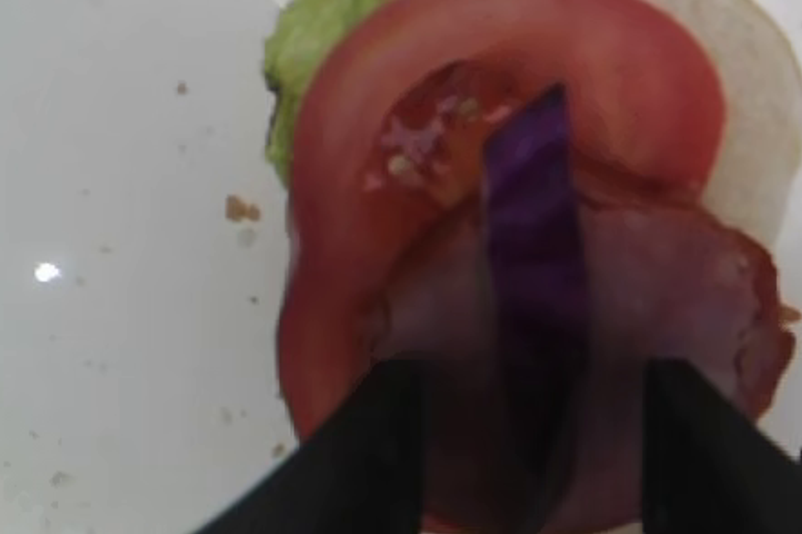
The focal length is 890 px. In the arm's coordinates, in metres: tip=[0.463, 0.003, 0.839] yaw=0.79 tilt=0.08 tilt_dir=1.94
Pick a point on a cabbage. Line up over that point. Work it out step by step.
Cabbage: at (530, 282)
Where the gripper would land: (533, 404)
Offset right in the picture ≈ -0.001 m
Offset up in the picture ≈ 0.019 m
Picture right, in the arm's axes = (cos(yaw), sin(yaw)) = (cos(0.79), sin(0.79)) = (0.704, 0.710)
Picture up, in the arm's axes = (-sin(yaw), cos(yaw)) = (-0.710, 0.704)
Move = offset right × picture right + offset up × picture up = -0.001 × (0.704, 0.710) + 0.019 × (-0.710, 0.704) = (-0.014, 0.013) m
Goal = tip + move = (0.463, 0.003) + (-0.014, 0.013) = (0.449, 0.016) m
Distance to move = √((-0.014)² + 0.013²) = 0.019 m
Lined up before the move (within 0.02 m)? 0.019 < 0.02, so yes
